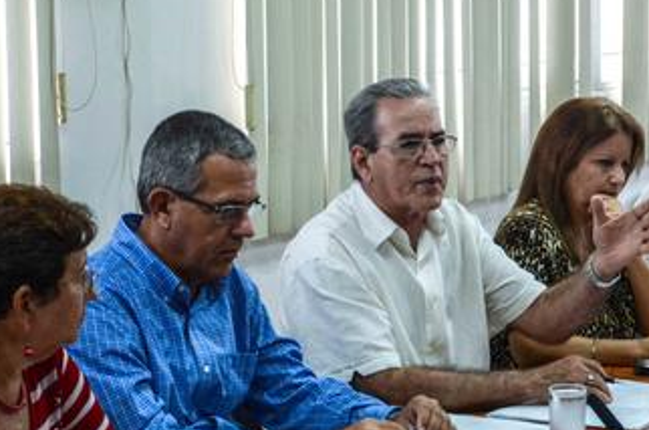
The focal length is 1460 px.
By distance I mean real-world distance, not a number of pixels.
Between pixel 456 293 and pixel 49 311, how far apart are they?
128 cm

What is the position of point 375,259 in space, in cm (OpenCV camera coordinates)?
(10, 9, 285)

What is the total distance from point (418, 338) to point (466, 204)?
161 centimetres

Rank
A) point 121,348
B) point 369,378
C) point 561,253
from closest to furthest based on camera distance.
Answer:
point 121,348 → point 369,378 → point 561,253

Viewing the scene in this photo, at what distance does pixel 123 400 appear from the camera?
2.21 metres

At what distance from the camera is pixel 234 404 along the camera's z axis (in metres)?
2.50

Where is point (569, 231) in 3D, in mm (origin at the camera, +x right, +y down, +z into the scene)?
(566, 38, 3345)

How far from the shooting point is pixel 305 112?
3810 millimetres

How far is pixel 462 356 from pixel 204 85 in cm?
98

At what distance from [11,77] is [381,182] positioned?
32.1 inches

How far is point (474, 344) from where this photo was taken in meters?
3.08

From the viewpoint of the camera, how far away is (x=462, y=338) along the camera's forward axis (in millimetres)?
3044

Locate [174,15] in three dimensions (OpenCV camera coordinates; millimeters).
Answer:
(-350, -466, 3435)

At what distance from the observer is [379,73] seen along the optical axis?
159 inches

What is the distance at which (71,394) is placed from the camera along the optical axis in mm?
2103

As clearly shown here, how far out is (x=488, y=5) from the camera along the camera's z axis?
443 centimetres

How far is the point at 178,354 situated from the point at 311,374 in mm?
313

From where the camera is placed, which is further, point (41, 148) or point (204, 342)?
point (41, 148)

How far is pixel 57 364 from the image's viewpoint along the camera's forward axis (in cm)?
208

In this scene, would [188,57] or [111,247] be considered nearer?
[111,247]

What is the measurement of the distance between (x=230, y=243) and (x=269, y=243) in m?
1.43

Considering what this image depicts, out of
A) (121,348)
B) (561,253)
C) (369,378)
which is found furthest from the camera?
(561,253)
